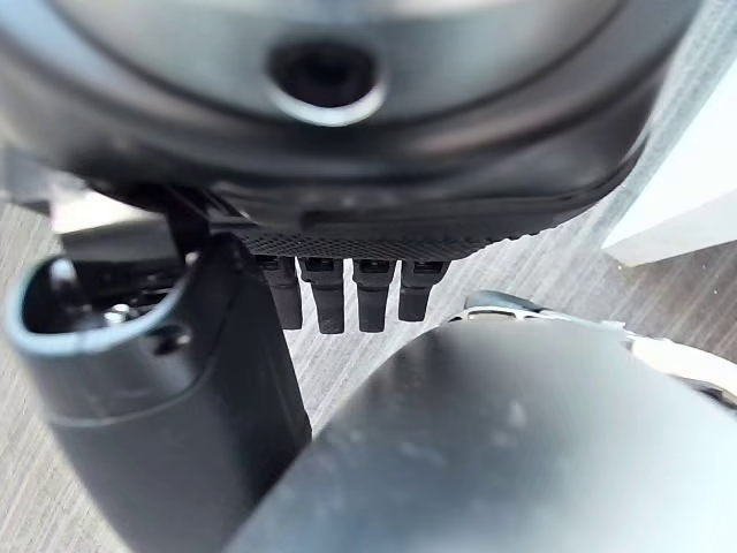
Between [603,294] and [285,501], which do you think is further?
[603,294]

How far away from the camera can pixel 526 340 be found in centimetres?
7.5

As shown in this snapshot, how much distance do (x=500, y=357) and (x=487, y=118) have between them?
2.34 inches

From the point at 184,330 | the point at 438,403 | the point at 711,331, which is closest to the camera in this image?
the point at 184,330

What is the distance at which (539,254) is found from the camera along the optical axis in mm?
590

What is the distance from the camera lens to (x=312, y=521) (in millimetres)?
59

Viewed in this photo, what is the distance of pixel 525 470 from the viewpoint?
0.205ft

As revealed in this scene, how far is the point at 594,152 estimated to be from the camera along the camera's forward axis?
0.187 feet

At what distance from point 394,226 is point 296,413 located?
0.045 m

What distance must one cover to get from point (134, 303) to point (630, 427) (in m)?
0.092

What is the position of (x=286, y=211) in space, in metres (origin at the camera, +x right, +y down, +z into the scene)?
(-0.015, -0.014, 0.064)

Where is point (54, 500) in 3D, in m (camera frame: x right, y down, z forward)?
(-0.695, 0.468, 0.766)

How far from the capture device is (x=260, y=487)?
0.217ft

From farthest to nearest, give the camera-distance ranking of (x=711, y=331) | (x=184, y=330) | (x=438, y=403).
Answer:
(x=711, y=331), (x=438, y=403), (x=184, y=330)

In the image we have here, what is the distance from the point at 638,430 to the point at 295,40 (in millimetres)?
86

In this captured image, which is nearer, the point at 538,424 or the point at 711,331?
the point at 538,424

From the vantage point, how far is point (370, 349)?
644mm

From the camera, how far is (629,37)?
43 millimetres

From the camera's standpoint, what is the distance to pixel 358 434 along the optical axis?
7.3 cm

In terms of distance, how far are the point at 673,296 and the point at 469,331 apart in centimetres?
63.5

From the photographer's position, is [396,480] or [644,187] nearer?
[396,480]

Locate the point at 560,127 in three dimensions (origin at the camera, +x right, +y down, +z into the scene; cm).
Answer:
(2.8, -2.4, 5.1)

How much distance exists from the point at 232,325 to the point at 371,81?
0.043m
